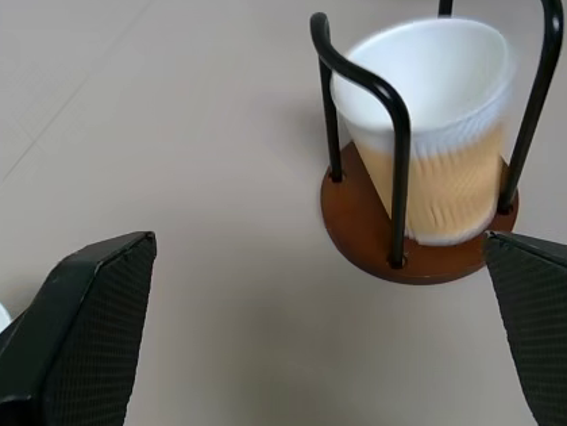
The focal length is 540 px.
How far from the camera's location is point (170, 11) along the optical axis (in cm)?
43.7

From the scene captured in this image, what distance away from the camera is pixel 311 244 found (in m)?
0.29

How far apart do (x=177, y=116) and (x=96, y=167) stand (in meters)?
0.06

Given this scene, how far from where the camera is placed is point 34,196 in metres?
0.35

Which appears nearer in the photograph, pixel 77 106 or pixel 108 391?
pixel 108 391

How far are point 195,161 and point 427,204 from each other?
160mm

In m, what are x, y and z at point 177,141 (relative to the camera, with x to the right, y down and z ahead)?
(-0.071, -0.048, 0.352)

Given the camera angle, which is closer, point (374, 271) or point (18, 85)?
point (374, 271)

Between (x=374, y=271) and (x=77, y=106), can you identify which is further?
(x=77, y=106)

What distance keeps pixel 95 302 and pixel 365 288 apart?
214 millimetres

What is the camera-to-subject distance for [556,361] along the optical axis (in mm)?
81

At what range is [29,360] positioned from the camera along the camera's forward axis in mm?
60

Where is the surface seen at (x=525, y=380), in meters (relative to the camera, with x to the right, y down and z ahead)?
(0.041, 0.028, 0.091)

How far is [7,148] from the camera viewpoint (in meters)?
0.38

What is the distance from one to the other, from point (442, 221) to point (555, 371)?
170 millimetres

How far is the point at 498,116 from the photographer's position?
8.25 inches

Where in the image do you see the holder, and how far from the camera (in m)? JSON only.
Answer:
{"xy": [424, 264], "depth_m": 0.267}

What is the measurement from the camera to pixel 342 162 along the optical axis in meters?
0.31
